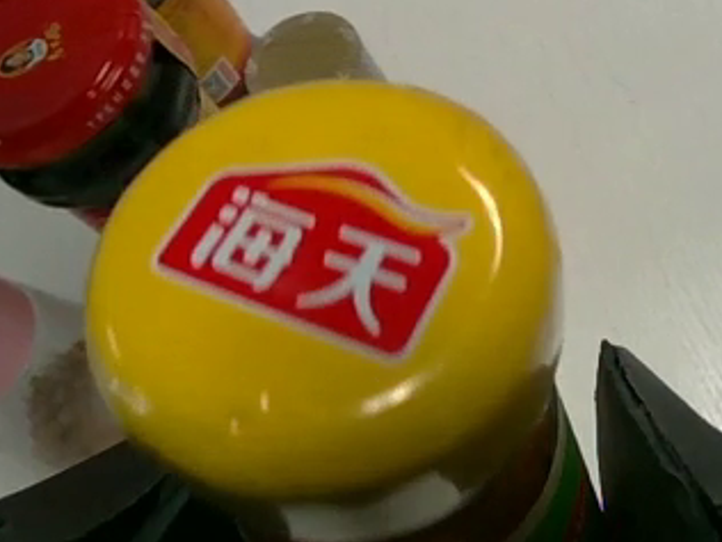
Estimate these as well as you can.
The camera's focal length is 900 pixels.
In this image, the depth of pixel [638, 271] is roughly 312 mm.
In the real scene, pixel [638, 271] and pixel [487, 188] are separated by 261 mm, point to point.
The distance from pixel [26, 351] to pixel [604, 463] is 209 mm.
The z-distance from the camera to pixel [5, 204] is 435 mm.
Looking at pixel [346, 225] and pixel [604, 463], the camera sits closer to pixel [346, 225].
